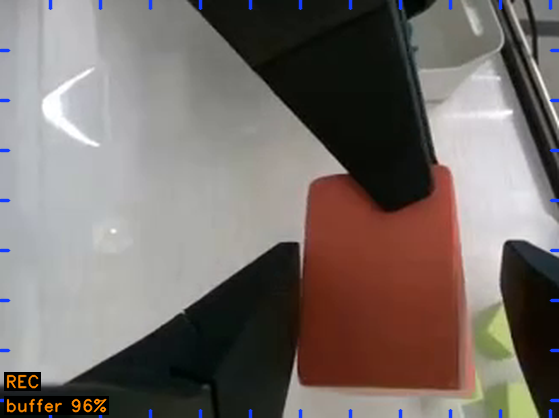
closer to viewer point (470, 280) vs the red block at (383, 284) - the red block at (383, 284)
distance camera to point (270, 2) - 99 millimetres
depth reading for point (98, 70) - 465 millimetres
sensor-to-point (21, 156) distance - 427 millimetres
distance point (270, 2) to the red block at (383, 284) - 54 millimetres
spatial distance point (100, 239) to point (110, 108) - 108 millimetres
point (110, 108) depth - 453 millimetres
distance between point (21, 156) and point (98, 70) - 91 millimetres
